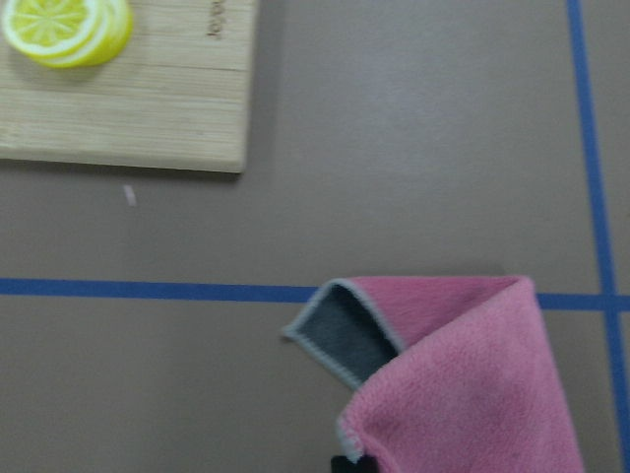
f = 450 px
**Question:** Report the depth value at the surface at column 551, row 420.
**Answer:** It's 234 millimeters away.

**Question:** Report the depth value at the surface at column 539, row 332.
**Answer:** It's 241 millimeters away.

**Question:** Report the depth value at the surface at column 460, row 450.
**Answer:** It's 216 millimeters away.

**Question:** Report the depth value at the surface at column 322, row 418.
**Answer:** It's 262 millimeters away.

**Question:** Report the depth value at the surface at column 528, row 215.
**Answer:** It's 288 millimeters away.

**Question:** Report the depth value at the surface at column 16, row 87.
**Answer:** It's 289 millimeters away.

